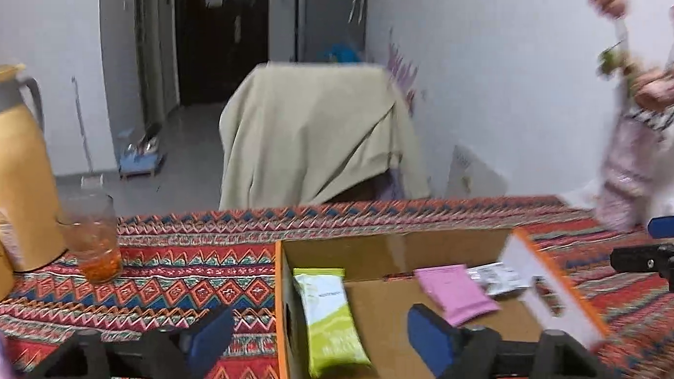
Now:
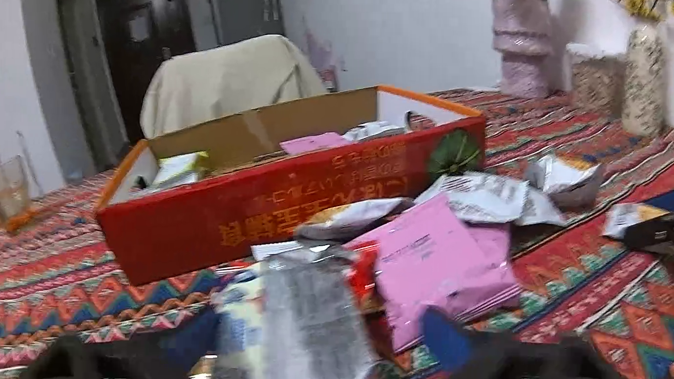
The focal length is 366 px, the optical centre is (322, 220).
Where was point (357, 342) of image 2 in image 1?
out of view
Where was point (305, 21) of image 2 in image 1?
[391, 34]
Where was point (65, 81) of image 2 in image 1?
[131, 35]
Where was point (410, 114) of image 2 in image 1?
[539, 280]
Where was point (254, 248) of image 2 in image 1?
out of view
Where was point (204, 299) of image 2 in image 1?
out of view
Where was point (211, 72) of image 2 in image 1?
[306, 92]
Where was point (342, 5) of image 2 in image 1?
[439, 37]
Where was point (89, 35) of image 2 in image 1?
out of view
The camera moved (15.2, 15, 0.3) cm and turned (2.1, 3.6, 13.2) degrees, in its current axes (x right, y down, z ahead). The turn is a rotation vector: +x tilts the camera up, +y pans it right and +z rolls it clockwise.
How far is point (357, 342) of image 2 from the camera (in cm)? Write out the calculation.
Same point in image 1: out of view, so can't triangulate
Depth ≈ 12.7 cm
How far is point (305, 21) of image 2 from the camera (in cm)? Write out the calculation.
Same point in image 1: (391, 34)
Lens distortion: too large to triangulate
Depth ≈ 215.7 cm
